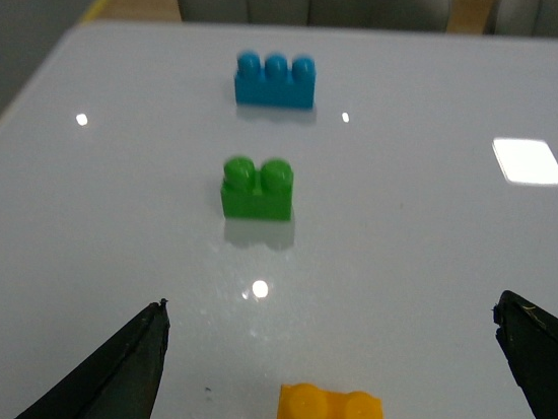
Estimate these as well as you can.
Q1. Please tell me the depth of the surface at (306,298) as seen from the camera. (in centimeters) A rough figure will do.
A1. approx. 34 centimeters

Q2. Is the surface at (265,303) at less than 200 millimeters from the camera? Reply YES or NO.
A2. NO

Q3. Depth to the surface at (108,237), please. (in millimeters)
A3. approx. 375 millimeters

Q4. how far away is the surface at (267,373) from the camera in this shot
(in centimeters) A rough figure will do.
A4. approx. 30 centimeters

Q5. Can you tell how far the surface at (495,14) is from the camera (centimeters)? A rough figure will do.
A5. approx. 72 centimeters

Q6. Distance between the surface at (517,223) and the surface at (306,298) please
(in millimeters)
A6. approx. 231 millimeters

